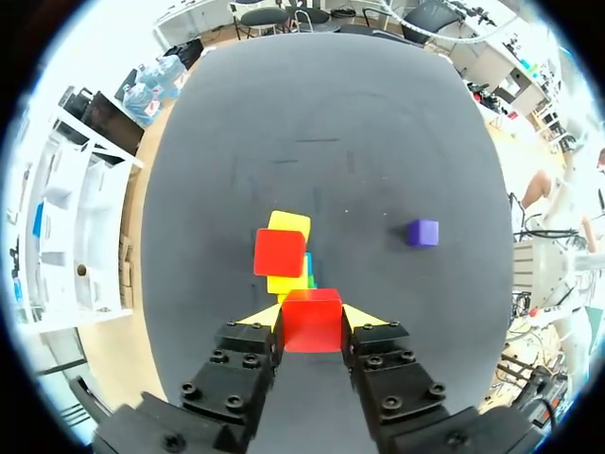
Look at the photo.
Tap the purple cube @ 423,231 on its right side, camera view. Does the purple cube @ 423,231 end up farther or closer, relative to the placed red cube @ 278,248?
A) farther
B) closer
B) closer
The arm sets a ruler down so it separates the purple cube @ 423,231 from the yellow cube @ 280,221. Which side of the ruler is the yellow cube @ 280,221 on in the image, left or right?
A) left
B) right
A) left
